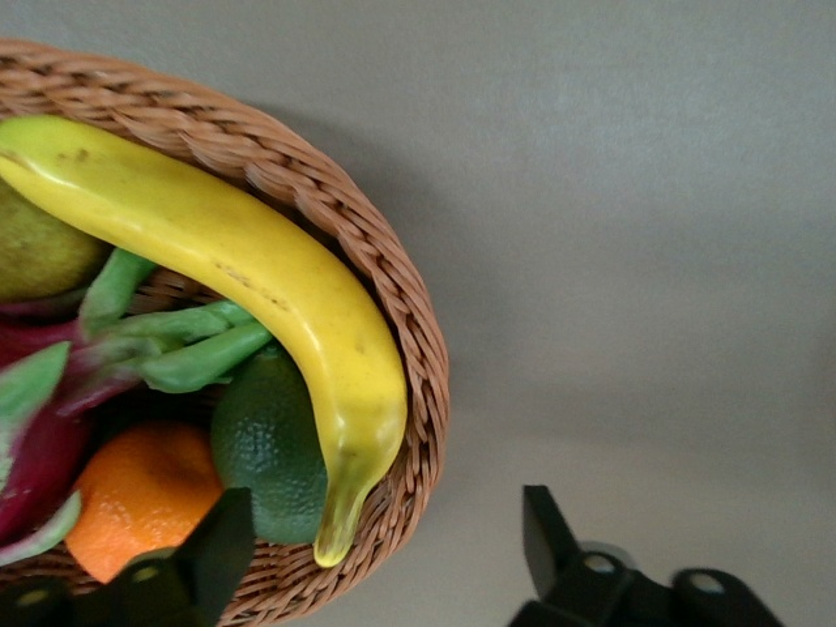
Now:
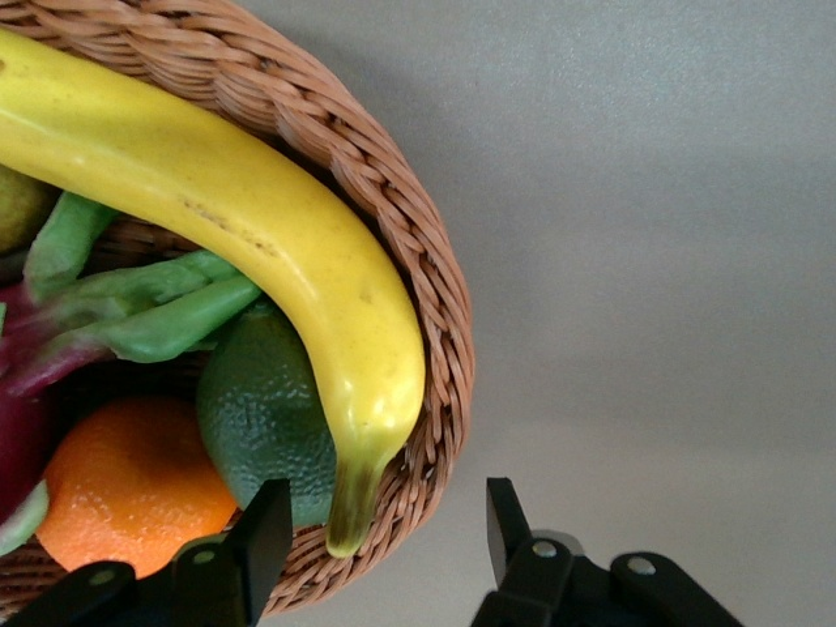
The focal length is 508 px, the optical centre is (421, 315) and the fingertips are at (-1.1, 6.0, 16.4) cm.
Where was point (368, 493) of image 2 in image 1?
[352, 514]
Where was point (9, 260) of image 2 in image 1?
[62, 298]
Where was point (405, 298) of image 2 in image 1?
[393, 350]
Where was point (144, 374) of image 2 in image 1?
[167, 401]
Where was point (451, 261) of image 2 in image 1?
[432, 322]
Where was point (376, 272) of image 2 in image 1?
[370, 327]
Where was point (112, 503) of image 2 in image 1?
[134, 512]
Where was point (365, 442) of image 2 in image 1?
[352, 470]
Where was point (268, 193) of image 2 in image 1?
[284, 260]
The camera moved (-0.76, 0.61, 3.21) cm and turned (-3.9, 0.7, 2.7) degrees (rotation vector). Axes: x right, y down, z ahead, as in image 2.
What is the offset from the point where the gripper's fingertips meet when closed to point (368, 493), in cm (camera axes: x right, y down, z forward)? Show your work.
Same point in image 1: (352, 514)
Lens distortion: small
Corrected for the turn = (352, 514) rotated by (3.9, -0.7, -2.7) degrees = (356, 478)
Disparity in y = 478 - 493 = -15 px
Pixels from centre = 478 - 315 = 163 px
Depth = (focal length * move down - pixels from centre * move ahead) / disparity = (508 * 0.61 - 163 * 3.21) / (-15) = (309.88 - 523.23) / (-15) = -213.35 / (-15) = 14.2 cm
Right of the camera = (x - centre x) * depth / focal length = (368 - 421) * 14.2 / 508 = -1.5 cm
Down from the camera = (y - centre y) * depth / focal length = (493 - 315) * 14.2 / 508 = 5.0 cm
From the fingertips = (right, down, depth) - fingertips = (-1.5, 5.0, 14.2) - (-1.1, 6.0, 16.4) = (-0.4, -1.0, -2.2) cm
Between the fingers? maybe
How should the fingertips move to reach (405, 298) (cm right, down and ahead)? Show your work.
Same point in image 1: (393, 350)
Lens distortion: small
Corrected for the turn = (393, 350) rotated by (3.9, -0.7, -2.7) degrees = (388, 317)
Disparity in y = 317 - 298 = 19 px
Pixels from centre = 317 - 315 = 2 px
Depth = (focal length * move down - pixels from centre * move ahead) / disparity = (508 * 0.61 - 2 * 3.21) / 19 = (309.88 - 6.42) / 19 = 303.46 / 19 = 16.0 cm
Right of the camera = (x - centre x) * depth / focal length = (405 - 421) * 16.0 / 508 = -0.5 cm
Down from the camera = (y - centre y) * depth / focal length = (298 - 315) * 16.0 / 508 = -0.5 cm
From the fingertips = (right, down, depth) - fingertips = (-0.5, -0.5, 16.0) - (-1.1, 6.0, 16.4) = (0.6, -6.5, -0.4) cm
Between the fingers? no
